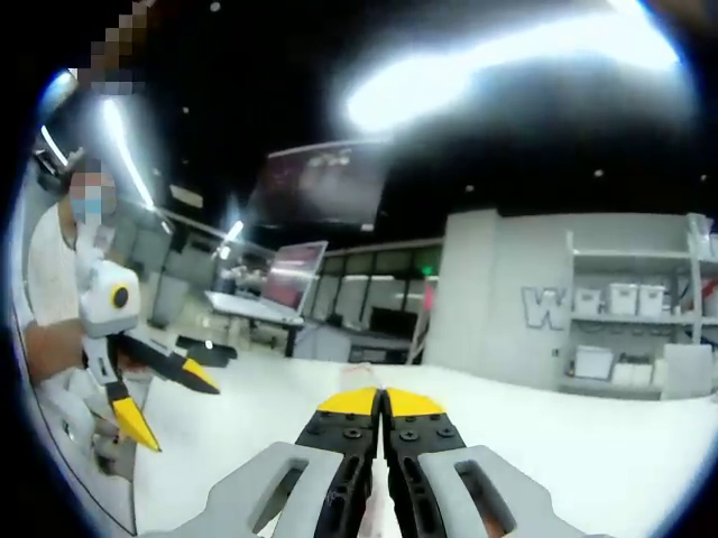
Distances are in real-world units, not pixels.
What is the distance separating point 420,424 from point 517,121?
2.559 meters

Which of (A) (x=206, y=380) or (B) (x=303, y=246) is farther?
(B) (x=303, y=246)

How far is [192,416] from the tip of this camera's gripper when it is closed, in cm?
27.7

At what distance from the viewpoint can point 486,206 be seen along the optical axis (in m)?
2.858

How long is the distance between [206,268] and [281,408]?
15.112ft

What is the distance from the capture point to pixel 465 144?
211.0 centimetres

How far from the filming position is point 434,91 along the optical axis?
1.482m

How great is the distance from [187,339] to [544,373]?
2.936m

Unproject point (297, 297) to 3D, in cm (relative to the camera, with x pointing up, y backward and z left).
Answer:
(-5.8, -68.2, 22.8)

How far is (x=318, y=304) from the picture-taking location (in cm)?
535.4

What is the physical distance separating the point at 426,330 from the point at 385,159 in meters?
2.538

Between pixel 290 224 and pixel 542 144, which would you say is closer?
pixel 290 224

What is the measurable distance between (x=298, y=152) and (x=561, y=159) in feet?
8.563

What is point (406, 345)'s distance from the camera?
9.266 ft

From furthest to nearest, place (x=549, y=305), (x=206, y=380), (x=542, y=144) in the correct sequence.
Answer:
(x=549, y=305) > (x=542, y=144) > (x=206, y=380)

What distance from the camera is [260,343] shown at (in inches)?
122.05

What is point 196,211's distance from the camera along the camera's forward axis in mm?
3639

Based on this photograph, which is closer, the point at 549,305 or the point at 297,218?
the point at 297,218

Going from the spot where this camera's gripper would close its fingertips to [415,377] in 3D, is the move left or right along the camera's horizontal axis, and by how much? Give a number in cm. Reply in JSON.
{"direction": "right", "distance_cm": 14.5}

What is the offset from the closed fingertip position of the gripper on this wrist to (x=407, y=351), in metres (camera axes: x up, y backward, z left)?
(-0.853, -2.704, -0.402)

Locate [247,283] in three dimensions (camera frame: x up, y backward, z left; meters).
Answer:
(-0.087, -3.845, 2.281)

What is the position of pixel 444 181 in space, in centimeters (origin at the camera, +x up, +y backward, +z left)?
(122.7, -273.4, -88.8)

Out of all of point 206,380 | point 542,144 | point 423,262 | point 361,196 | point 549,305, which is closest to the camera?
point 206,380

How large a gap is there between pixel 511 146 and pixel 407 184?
146.7cm

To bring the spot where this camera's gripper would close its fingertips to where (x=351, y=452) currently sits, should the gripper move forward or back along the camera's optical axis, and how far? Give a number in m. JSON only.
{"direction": "back", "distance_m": 0.072}

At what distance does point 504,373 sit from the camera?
2.291m

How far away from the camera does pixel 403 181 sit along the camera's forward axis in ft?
9.663
